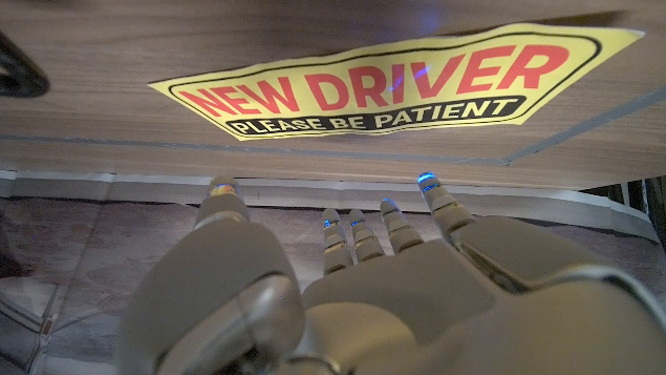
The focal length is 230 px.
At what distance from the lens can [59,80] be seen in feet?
0.55

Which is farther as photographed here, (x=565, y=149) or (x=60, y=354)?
(x=60, y=354)

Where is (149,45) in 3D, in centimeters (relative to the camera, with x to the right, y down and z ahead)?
(-10.4, -7.3, 13.2)

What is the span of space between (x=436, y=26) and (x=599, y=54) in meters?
0.08

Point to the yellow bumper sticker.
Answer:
[401,81]

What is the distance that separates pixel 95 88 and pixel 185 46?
0.347ft

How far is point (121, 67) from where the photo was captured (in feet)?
0.49

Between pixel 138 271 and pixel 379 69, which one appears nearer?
pixel 379 69

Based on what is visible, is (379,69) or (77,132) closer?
(379,69)

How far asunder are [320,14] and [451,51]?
6.9cm

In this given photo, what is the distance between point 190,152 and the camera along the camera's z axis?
0.31 metres

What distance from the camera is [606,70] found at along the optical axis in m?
0.14

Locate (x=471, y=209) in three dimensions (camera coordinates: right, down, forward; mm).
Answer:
(229, 34, 391)

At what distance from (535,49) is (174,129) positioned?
0.29 m

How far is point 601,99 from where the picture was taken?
16.2 centimetres

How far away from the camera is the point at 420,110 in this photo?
0.597 ft

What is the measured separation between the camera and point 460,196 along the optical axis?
0.40 metres

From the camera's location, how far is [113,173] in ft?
1.49

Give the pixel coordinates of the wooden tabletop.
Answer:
(123, 41)
